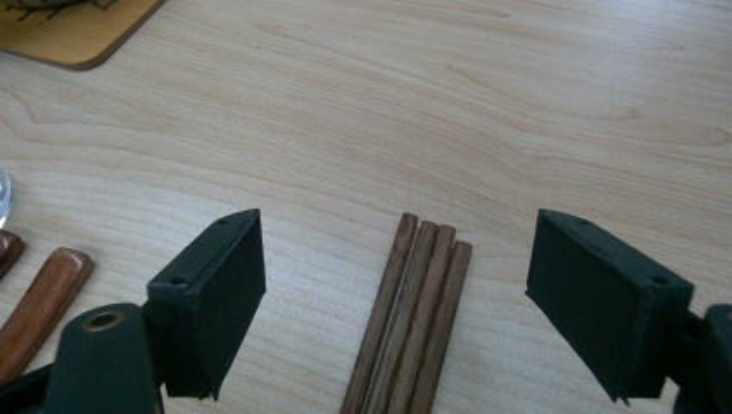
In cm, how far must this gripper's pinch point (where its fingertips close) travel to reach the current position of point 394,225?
4.7

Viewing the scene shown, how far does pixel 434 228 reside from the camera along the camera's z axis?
15.0 cm

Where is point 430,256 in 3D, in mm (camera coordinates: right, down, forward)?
(26, 19, 146)

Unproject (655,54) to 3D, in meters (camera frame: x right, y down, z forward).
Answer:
(0.164, -0.086, 0.210)

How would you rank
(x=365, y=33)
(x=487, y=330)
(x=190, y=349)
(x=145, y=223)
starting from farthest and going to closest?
(x=365, y=33), (x=145, y=223), (x=487, y=330), (x=190, y=349)

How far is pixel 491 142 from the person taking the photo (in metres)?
0.180

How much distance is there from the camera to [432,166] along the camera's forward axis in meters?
0.173

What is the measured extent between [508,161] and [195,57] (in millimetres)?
179

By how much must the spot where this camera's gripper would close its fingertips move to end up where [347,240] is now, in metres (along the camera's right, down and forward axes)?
(-0.016, 0.008, 0.044)

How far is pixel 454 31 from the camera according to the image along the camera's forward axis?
0.221m

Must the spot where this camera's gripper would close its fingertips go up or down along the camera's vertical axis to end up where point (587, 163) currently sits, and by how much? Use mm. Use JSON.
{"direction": "up", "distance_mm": 27}

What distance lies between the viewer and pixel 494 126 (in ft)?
0.607

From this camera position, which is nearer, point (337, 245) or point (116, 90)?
point (337, 245)

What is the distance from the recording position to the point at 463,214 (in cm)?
16.1

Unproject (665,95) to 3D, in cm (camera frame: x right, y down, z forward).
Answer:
(15.7, -5.8, 19.4)

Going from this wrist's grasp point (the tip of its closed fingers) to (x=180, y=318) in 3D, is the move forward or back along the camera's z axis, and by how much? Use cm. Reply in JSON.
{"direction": "back", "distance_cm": 4.9}

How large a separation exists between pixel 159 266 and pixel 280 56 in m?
0.131

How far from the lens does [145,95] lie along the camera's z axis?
198 mm

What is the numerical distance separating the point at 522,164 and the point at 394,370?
0.109 meters

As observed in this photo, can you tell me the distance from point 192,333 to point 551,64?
0.718 feet

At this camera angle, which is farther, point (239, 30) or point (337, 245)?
point (239, 30)

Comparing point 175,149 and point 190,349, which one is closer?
point 190,349

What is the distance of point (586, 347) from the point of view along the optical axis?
0.076 metres

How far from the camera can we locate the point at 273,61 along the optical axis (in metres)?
0.210

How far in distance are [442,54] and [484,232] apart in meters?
0.111

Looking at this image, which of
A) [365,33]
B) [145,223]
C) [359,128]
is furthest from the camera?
[365,33]

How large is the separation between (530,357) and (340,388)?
68 mm
